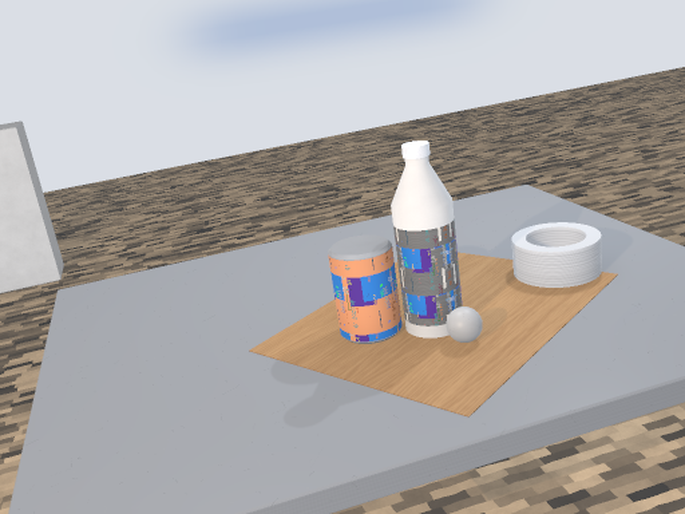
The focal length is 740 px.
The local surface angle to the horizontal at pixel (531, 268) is 90 degrees.
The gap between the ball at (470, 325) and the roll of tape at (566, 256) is 14.4 centimeters.
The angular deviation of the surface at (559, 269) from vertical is 0 degrees.
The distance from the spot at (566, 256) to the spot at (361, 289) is 26.9 centimeters.
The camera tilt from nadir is 70 degrees.
